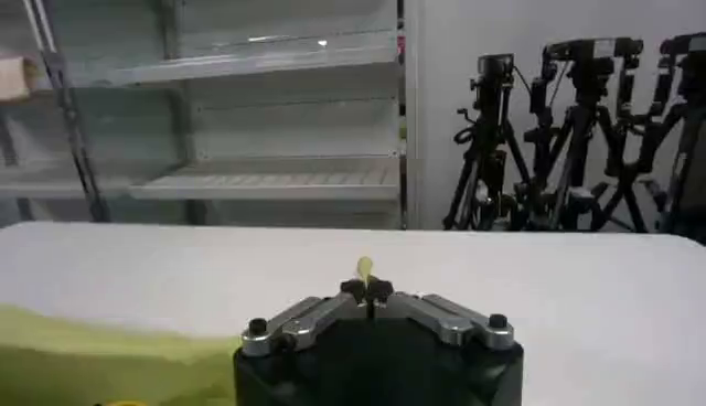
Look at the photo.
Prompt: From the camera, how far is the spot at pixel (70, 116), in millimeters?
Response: roughly 1043mm

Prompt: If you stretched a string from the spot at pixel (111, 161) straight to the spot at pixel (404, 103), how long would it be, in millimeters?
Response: roughly 952mm

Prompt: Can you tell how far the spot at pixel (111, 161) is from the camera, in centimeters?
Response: roughly 116.0cm

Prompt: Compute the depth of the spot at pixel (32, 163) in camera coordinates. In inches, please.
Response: roughly 66.7in

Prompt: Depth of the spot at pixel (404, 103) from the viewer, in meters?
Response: roughly 0.852m

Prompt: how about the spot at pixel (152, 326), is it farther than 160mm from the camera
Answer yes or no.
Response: yes

